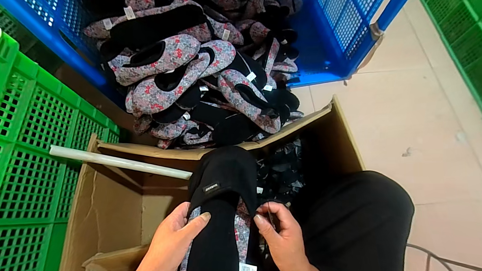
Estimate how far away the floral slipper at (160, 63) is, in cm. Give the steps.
Edges: (114, 73), (200, 43)
True span across the view ≈ 25.0 cm
Apparent span = √((200 − 114)² + (73 − 43)²) = 91 px
Focal length ≈ 210 px
Distance = focal length × true span / apparent span = 210 × 25.0 / 91 = 57.7 cm
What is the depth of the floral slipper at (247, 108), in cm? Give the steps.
Edges: (219, 73), (278, 131)
True span across the view ≈ 26.0 cm
Apparent span = √((278 − 219)² + (131 − 73)²) = 83 px
Distance = focal length × true span / apparent span = 210 × 26.0 / 83 = 65.8 cm
